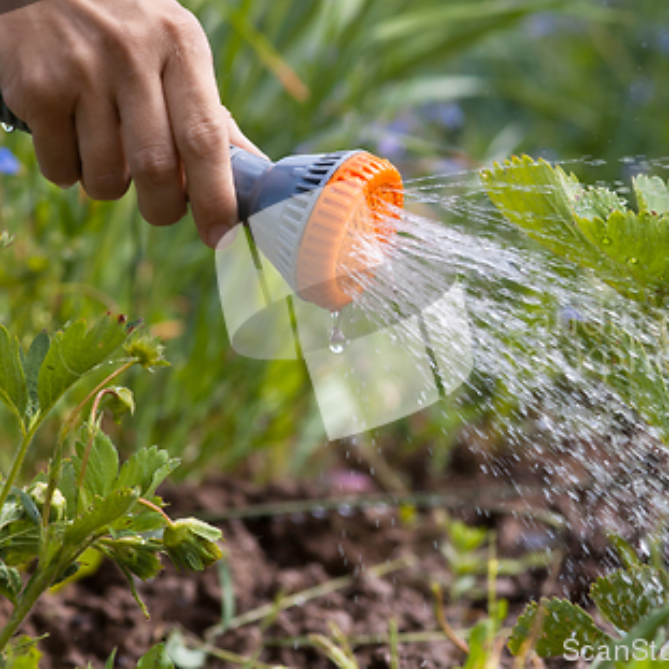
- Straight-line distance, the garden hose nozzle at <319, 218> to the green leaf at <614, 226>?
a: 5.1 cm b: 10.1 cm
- b
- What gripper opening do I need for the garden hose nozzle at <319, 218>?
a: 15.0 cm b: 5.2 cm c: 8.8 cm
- b
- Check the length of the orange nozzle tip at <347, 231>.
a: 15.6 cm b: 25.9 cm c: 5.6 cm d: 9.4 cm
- c
